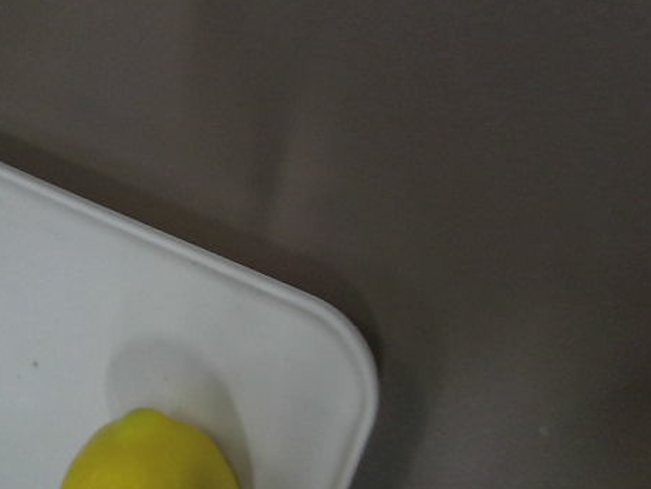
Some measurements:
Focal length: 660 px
How far is point (491, 408) from where the picture was taken? Use a full sentence.

In camera coordinates, point (491, 408) has a depth of 22.1cm.

Estimate the camera's range to point (552, 63). Use a full sentence.

From the lens, point (552, 63) is about 18.8cm away.

Answer this for the image: point (530, 24) closer to the camera than point (179, 86)? Yes or no?

Yes.

what is distance of point (255, 192) to the camera
Use a full sentence.

The distance from the camera to point (255, 192) is 23.0cm.

Estimate the camera's range to point (191, 26). Use a full sentence.

The z-distance from the camera to point (191, 26) is 22.2cm.

depth of point (212, 147)
Use a full sentence.

Relative to the camera, point (212, 147) sits at a depth of 23.1cm.

